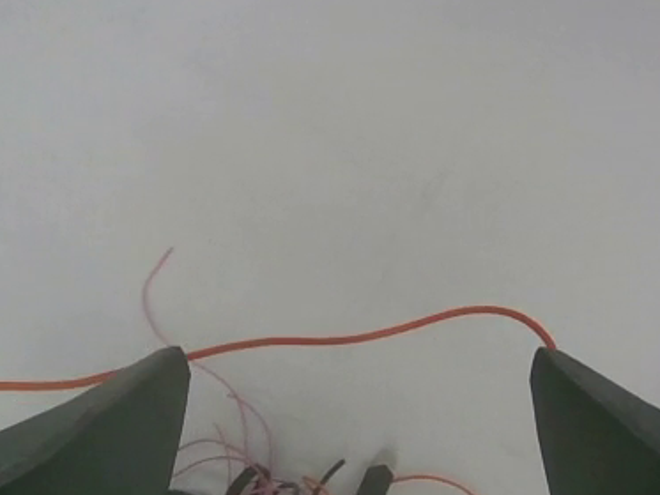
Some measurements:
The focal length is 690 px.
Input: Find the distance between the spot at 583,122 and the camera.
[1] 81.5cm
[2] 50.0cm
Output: [2] 50.0cm
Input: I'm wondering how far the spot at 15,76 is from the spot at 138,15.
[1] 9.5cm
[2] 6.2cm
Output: [1] 9.5cm
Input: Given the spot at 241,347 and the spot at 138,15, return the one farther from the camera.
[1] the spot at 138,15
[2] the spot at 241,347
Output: [1] the spot at 138,15
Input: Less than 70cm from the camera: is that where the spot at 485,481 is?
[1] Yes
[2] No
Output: [1] Yes
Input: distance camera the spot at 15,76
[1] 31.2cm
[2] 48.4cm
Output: [2] 48.4cm
